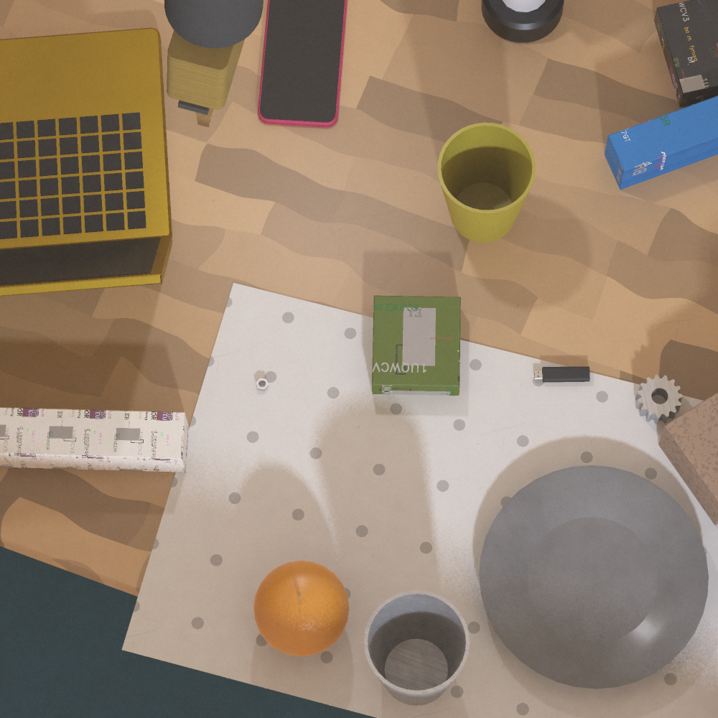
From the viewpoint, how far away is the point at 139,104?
2340mm

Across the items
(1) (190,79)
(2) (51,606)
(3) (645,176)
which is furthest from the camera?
(2) (51,606)

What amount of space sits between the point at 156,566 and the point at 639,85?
614mm

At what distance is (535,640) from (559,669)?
32 mm

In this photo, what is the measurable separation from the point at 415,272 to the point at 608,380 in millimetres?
195

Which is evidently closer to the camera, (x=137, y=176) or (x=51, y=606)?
(x=137, y=176)

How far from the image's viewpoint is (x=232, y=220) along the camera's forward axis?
2316 mm

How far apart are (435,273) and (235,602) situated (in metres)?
0.341

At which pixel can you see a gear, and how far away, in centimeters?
(655,408), 223.3 centimeters

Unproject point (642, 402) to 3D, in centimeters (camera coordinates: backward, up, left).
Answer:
(-223.5, -3.7, -24.3)

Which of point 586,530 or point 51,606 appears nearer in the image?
point 586,530

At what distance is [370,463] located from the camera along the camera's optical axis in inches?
88.28

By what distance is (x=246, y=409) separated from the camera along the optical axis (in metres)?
2.259

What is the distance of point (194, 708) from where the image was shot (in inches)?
109.85

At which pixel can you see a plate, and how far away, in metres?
(594, 576), 2.203 metres

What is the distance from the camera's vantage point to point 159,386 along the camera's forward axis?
226.8cm

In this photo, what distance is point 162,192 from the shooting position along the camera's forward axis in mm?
2313

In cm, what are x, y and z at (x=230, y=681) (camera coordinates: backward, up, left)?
(-279.9, -34.6, 13.8)

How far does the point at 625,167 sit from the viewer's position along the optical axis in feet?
7.471
